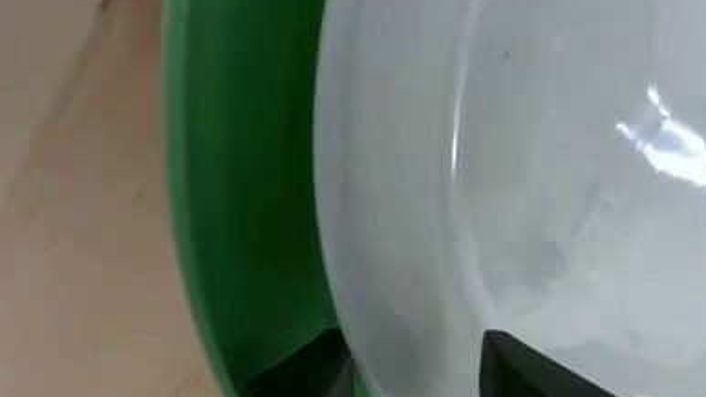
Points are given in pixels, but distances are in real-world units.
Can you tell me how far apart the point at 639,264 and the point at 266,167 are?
0.081 meters

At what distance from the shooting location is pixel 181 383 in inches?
5.27

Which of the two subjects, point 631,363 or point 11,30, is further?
point 631,363

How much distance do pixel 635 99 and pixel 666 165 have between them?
1.6cm

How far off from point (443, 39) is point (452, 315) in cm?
5.4

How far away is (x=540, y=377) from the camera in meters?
0.081

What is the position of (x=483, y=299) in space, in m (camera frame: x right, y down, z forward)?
(0.027, 0.021, 0.122)

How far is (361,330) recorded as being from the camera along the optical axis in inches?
4.39

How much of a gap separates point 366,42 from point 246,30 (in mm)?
21

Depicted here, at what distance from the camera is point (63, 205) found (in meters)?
0.113

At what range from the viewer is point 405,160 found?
11.2cm

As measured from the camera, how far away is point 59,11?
101mm

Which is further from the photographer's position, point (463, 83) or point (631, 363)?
point (631, 363)

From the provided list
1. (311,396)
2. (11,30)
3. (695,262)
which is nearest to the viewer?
(311,396)

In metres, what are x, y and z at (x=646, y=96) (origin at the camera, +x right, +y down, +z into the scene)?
(0.057, -0.020, 0.118)

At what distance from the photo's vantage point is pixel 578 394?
7.6 centimetres

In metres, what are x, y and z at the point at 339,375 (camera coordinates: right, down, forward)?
(-0.002, 0.026, 0.085)

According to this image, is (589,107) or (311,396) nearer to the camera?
(311,396)

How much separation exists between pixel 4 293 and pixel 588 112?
12.2cm

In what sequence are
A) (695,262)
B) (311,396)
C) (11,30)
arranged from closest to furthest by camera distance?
(311,396) → (11,30) → (695,262)

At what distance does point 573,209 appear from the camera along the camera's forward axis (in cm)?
12.2

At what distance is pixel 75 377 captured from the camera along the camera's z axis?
0.127 meters

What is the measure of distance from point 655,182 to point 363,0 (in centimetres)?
7.0
